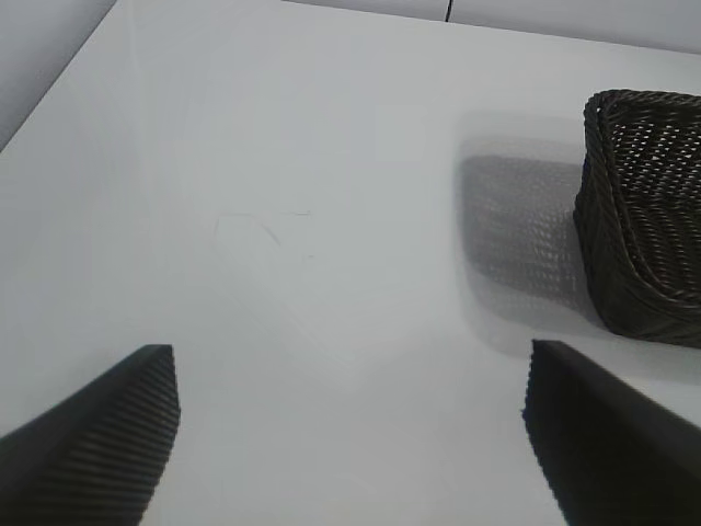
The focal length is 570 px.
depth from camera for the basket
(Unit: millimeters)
488 mm
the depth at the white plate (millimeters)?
no white plate in view
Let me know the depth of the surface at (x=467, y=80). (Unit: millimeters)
578 mm
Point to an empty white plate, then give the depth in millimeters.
can't see any empty white plate
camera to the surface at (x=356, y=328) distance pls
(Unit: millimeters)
396 mm
